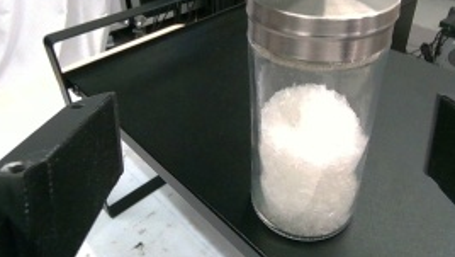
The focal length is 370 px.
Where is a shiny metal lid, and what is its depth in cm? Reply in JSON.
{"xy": [323, 12], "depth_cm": 10.4}
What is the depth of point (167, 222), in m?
0.34
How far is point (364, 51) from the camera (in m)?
0.11
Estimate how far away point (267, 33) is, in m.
0.11
